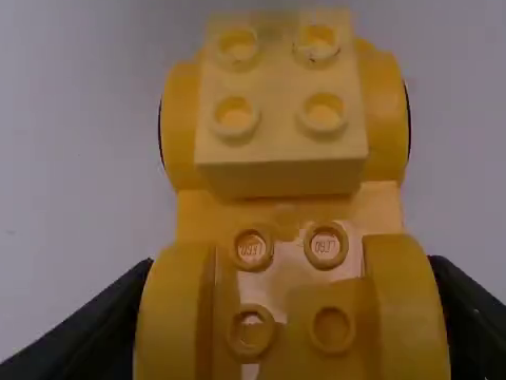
fingers to the pale yellow block @ x=257, y=149 how far
A rough figure will do. Reply in plain English. The straight-line distance between the gripper tips and the pale yellow block @ x=257, y=149 is 4 centimetres.
